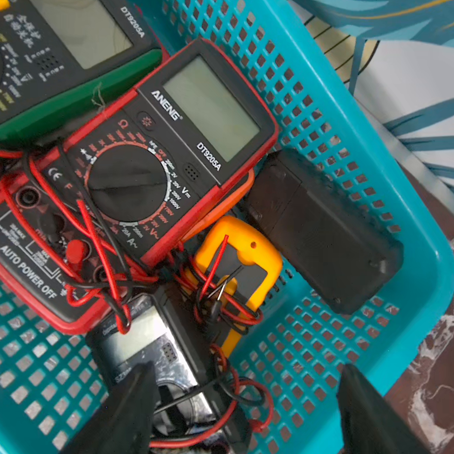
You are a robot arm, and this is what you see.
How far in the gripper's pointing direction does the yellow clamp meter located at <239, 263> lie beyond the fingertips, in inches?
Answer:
about 4.9 in
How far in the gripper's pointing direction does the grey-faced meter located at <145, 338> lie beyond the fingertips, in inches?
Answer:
about 2.8 in
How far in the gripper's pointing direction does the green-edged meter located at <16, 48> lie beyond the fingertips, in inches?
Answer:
about 4.4 in
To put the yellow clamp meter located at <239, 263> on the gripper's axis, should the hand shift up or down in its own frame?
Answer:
down
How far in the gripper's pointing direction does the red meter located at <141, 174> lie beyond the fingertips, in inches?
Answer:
about 4.0 in
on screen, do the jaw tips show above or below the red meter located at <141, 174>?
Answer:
below
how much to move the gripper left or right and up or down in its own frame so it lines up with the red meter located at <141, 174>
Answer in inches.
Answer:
2.5 in left, then 1.2 in up
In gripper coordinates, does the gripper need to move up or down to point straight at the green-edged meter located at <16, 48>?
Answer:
up
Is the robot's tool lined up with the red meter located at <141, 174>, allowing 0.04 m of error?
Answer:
no
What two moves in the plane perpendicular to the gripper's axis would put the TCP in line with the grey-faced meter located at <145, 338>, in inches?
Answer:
2.5 in left, then 2.5 in down
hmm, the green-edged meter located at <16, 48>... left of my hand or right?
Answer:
left
